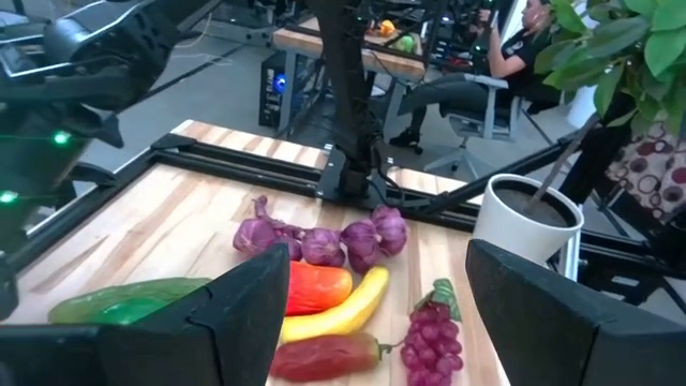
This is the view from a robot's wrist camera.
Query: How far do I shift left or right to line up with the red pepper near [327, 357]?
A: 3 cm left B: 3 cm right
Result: A: 3 cm left
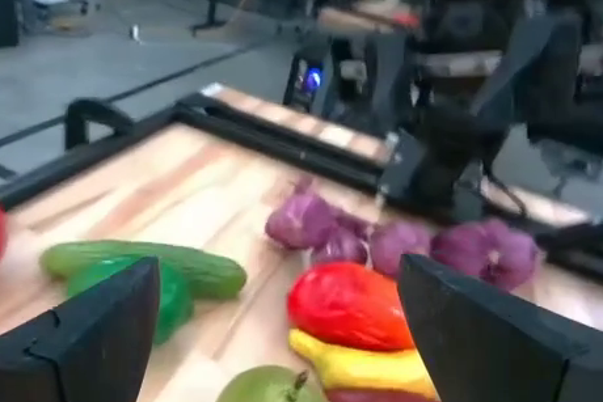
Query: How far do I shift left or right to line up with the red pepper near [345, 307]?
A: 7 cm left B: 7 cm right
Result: B: 7 cm right
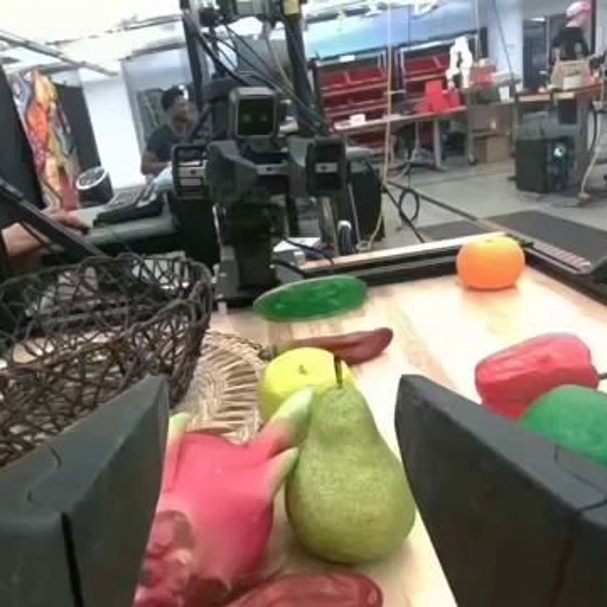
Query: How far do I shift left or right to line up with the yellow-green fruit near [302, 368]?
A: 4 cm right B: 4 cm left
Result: A: 4 cm right
